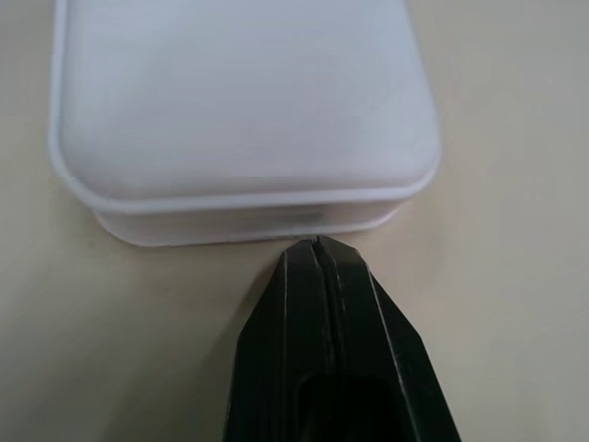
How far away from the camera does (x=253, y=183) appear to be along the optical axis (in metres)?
0.072

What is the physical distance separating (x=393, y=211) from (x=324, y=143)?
0.036 metres

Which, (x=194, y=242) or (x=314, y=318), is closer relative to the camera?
(x=314, y=318)

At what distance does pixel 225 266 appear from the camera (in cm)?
9.5

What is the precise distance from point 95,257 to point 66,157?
31 mm

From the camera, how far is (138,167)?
2.71 inches

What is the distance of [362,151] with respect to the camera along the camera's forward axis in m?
0.078

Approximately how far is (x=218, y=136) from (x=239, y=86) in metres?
0.013

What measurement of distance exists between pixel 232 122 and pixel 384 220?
49 millimetres

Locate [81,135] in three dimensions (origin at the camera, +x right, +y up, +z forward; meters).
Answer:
(-0.040, 0.016, 0.070)

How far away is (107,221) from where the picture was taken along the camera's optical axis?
80 millimetres

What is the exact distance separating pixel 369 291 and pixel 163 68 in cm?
6.0

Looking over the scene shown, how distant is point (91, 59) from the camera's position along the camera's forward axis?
0.246 feet

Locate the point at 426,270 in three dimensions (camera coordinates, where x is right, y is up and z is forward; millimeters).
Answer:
(36, -13, 102)

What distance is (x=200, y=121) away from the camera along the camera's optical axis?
0.242 ft

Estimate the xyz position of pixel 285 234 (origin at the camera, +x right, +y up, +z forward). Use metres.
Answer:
(-0.002, -0.003, 0.091)

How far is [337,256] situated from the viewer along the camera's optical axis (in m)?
0.071

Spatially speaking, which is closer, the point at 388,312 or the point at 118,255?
the point at 388,312

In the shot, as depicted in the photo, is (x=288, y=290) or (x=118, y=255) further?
(x=118, y=255)

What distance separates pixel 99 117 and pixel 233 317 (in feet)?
0.173

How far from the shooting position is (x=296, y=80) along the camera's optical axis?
0.263 ft
